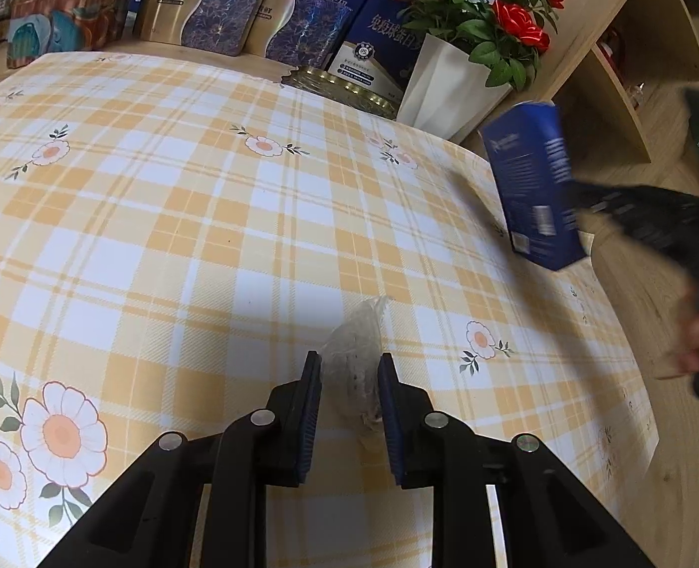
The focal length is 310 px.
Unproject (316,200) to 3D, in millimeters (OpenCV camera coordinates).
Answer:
(-23, -57, 204)

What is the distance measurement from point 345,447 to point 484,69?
1.603 ft

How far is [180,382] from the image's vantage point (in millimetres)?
100

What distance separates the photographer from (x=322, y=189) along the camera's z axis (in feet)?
0.706

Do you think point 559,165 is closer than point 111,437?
No

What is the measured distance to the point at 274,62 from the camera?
0.473 m

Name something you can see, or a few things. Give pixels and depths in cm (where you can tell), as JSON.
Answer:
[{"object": "yellow plaid tablecloth", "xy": [173, 229], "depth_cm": 13.6}, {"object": "gold tin", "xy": [342, 87], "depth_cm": 52.1}, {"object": "crumpled clear plastic bag", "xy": [355, 350]}]

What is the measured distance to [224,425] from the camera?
0.324ft

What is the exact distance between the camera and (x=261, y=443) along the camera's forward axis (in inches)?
2.61

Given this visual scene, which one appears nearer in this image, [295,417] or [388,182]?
[295,417]

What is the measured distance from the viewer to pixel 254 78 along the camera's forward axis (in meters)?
0.292

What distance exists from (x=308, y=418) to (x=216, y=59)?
56.0cm

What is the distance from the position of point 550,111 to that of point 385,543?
0.306m

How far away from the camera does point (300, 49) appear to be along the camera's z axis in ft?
1.529

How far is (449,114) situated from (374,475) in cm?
50.0

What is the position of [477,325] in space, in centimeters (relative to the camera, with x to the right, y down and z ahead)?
(9.3, 3.0, 20.8)

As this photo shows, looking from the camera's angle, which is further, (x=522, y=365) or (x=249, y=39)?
(x=249, y=39)

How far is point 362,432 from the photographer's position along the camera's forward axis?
0.404 feet
